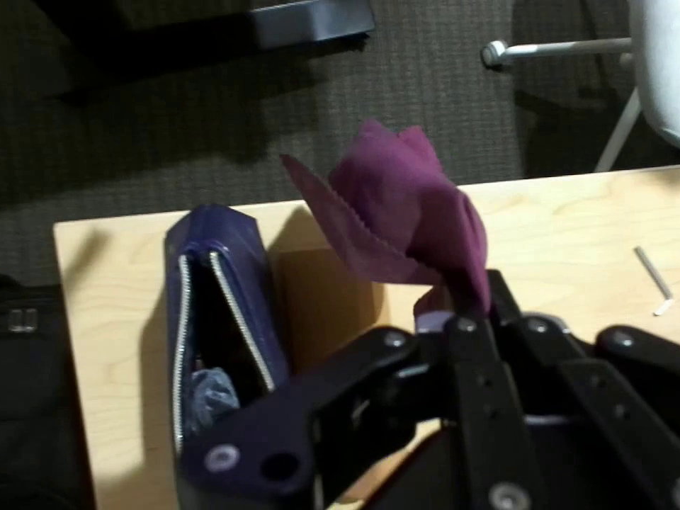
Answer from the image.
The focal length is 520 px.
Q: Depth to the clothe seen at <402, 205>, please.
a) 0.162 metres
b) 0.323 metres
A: a
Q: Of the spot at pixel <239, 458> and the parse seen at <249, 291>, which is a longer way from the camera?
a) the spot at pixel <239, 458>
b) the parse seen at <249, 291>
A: b
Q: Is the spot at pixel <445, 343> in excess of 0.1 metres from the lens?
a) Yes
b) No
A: a
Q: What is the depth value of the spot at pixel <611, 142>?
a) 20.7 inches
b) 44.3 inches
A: b
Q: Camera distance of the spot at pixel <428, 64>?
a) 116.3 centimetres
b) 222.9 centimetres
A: a
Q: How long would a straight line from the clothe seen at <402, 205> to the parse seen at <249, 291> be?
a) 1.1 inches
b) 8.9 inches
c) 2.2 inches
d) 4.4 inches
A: d
